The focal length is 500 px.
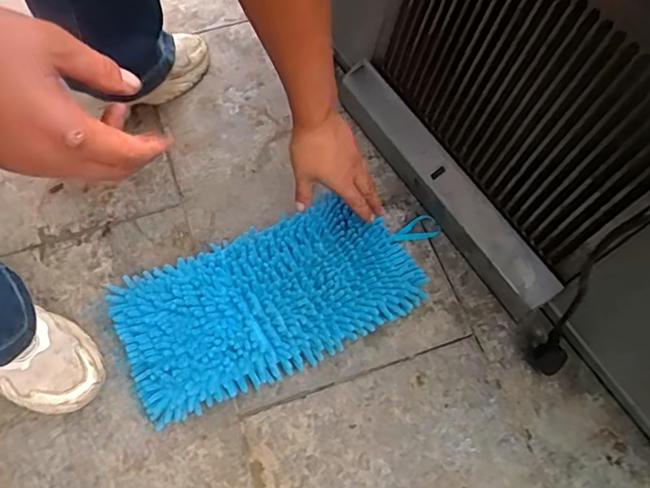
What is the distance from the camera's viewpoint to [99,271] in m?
0.642

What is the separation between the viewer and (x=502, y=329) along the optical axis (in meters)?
0.635

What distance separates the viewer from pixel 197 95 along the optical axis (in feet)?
2.493

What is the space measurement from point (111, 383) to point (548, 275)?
1.747 ft

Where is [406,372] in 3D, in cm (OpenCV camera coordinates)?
(9.9, 15.5, 60.4)

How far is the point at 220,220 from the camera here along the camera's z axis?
2.193 feet

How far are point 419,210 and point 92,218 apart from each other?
17.45 inches

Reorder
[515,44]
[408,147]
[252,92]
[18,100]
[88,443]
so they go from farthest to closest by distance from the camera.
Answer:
[252,92] > [408,147] > [88,443] > [515,44] > [18,100]

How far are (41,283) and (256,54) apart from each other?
45.9cm

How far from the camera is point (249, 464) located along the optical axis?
562 millimetres

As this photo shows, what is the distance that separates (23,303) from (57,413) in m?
0.132

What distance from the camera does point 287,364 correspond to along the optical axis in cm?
57.9

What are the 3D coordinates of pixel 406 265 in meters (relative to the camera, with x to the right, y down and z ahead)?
(0.101, 0.027, 0.622)

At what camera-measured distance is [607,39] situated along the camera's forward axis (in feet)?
1.375

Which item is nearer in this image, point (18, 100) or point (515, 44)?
point (18, 100)

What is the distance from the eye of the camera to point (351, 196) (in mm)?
549

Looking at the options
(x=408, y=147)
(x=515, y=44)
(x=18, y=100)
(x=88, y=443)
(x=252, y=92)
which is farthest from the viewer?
(x=252, y=92)

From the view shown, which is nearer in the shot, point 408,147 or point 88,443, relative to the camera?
point 88,443

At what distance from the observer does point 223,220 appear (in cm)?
67.0

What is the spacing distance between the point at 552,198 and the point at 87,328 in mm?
576

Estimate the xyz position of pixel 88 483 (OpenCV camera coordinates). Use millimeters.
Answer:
(-261, 264, 544)

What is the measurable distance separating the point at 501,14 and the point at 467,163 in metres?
0.180
